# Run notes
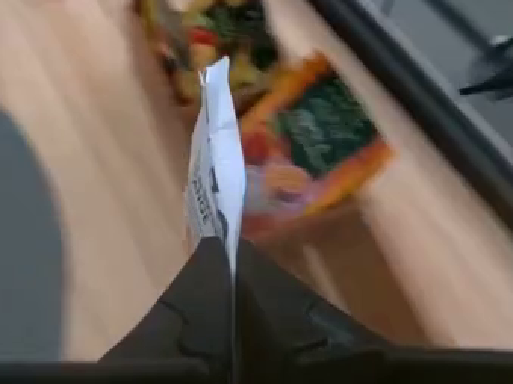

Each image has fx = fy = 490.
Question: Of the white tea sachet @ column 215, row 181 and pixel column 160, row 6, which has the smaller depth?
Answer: The white tea sachet @ column 215, row 181.

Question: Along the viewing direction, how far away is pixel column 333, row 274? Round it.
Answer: 0.27 m.

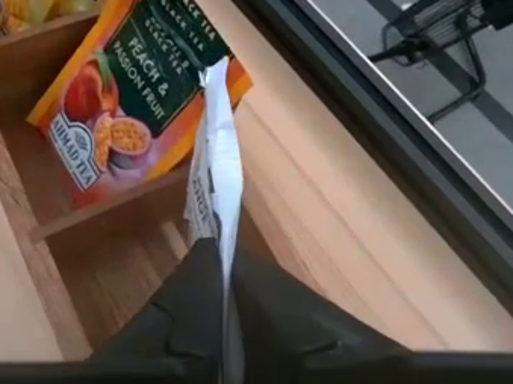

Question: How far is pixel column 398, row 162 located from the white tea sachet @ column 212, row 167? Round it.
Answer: 0.15 m.

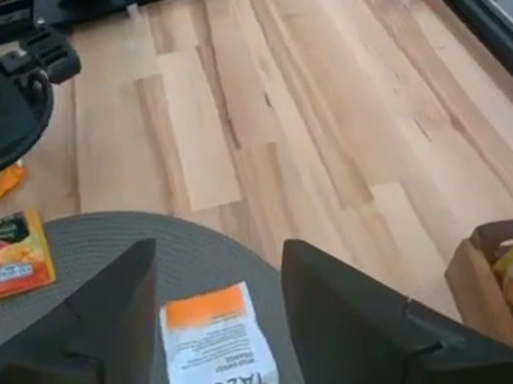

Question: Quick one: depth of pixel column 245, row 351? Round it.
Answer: 0.32 m.

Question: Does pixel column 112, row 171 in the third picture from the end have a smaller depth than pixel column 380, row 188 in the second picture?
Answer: No.

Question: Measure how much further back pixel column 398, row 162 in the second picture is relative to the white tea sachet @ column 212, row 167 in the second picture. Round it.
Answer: 0.13 m.

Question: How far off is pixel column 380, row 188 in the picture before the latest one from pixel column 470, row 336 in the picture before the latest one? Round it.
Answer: 0.07 m.

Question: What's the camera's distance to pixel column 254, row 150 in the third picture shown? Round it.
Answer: 0.43 m.

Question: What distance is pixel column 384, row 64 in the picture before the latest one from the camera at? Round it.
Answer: 1.40 m.

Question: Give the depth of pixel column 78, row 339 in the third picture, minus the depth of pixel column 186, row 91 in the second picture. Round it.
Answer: -0.10 m.

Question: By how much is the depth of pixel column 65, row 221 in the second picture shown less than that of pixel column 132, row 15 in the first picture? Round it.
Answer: 0.13 m.

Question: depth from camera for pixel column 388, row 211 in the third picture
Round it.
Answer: 0.39 m.

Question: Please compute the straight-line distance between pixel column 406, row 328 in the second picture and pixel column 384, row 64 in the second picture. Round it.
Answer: 1.29 m.

